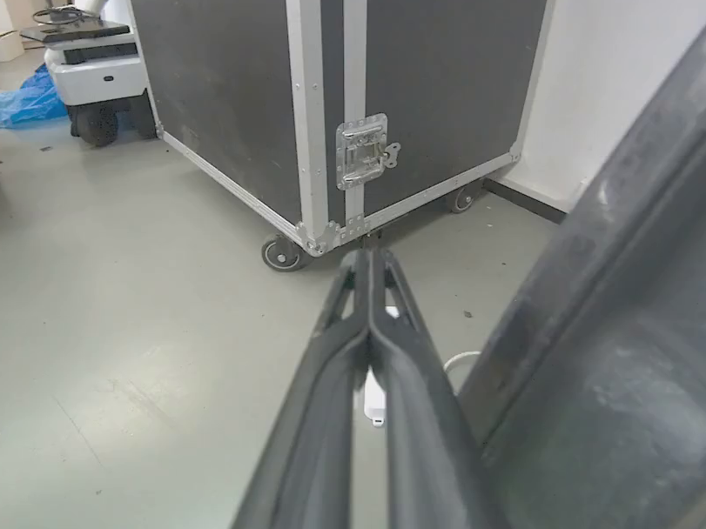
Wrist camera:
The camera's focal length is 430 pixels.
Quick one: depth of the spot at pixel [142, 341]? Answer in a sentence.
Seen from the camera, the spot at pixel [142, 341] lies at a depth of 90.3 centimeters.
Which lies at the greater depth: the spot at pixel [115, 17] or the spot at pixel [372, 43]? Answer in a sentence.
Of the spot at pixel [115, 17] and the spot at pixel [372, 43], the one farther from the camera is the spot at pixel [115, 17].
Which is the closer of the two, the spot at pixel [416, 273] or the spot at pixel [198, 190]? Answer in a sentence.
Of the spot at pixel [416, 273] and the spot at pixel [198, 190], the camera is closer to the spot at pixel [416, 273].
I'd like the distance from the camera to the spot at pixel [558, 50]. Answer in a sentence.
The depth at the spot at pixel [558, 50] is 100.5 centimeters.
Distance of the spot at pixel [115, 17] relative to the spot at pixel [198, 190]? Answer in a sentence.
A string stretched from the spot at pixel [198, 190] to the spot at pixel [115, 17] would measure 59.8 centimeters.
Less than 230 centimeters between the lens and the spot at pixel [259, 247]?
yes
Report the point-to-point distance between the spot at pixel [372, 43] and the spot at pixel [259, 247]. Answer in a sentence.
A straight line from the spot at pixel [372, 43] to the spot at pixel [259, 247] would be 64.7 centimeters long.
